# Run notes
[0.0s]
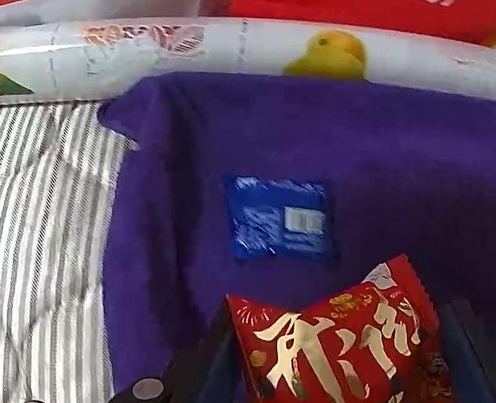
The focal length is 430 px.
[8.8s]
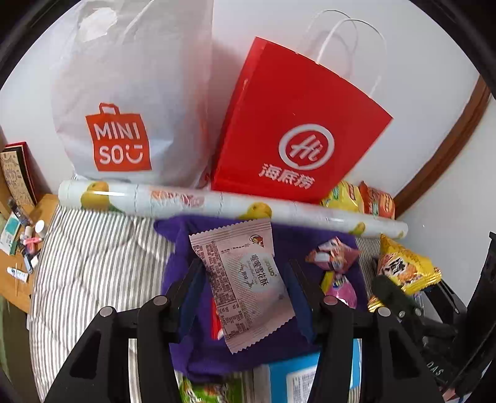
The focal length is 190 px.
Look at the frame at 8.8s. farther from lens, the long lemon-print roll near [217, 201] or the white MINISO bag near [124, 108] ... long lemon-print roll
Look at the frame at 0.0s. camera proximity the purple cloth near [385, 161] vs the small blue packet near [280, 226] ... small blue packet
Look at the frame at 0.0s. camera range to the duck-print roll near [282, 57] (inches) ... 10
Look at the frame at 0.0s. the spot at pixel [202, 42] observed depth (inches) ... 10
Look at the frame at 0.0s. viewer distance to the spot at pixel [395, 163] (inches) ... 11
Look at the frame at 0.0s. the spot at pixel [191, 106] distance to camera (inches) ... 10
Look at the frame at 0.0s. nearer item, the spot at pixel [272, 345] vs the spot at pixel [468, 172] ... spot at pixel [272, 345]
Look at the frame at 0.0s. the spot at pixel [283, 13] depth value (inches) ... 11
